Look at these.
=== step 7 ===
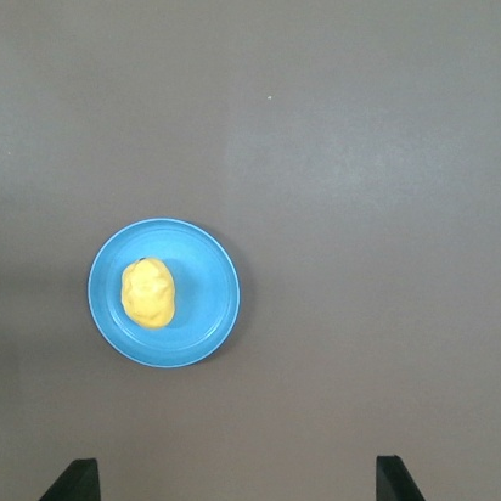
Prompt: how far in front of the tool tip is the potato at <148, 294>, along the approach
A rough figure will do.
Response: 42 cm

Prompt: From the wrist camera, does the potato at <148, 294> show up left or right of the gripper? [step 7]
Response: Left

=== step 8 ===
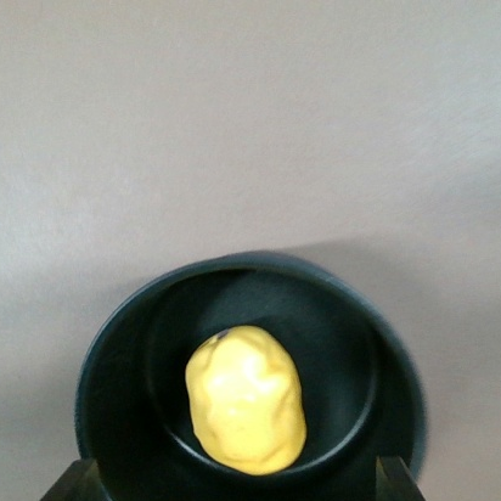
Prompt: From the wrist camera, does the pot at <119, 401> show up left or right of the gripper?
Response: Left

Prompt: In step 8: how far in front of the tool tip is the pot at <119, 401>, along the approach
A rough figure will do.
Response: 11 cm

